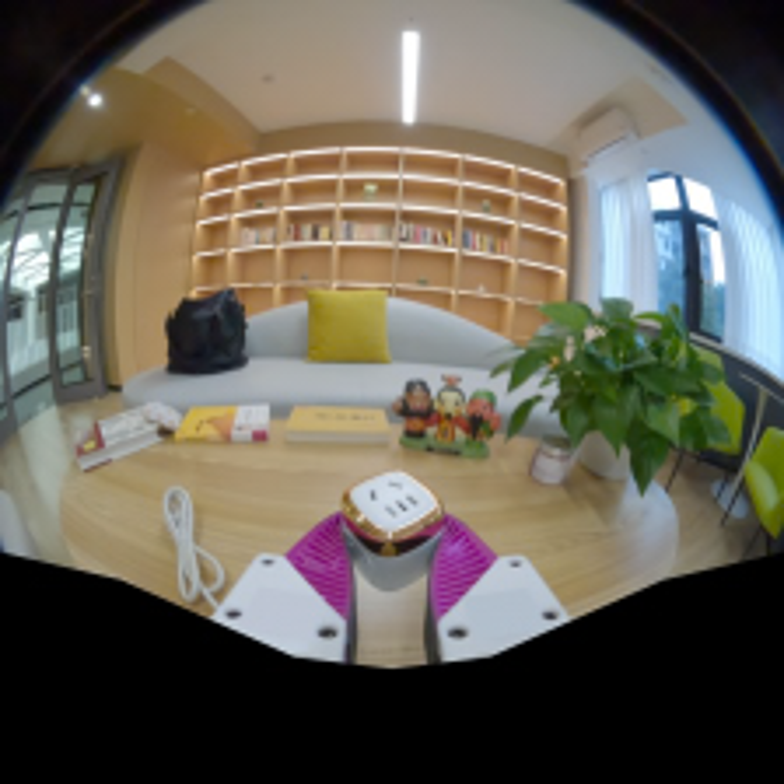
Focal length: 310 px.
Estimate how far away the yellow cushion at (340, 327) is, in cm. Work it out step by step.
Physical span ≈ 36.7 cm
Opposite edges: (309, 327), (386, 327)
Span in pixels = 386 − 309 = 77 px
Distance from the camera = focal length × physical span ÷ span in pixels = 310 × 36.7 ÷ 77 = 147.8 cm
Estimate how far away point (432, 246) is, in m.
2.591
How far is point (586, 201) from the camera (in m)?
2.206
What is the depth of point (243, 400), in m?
0.901
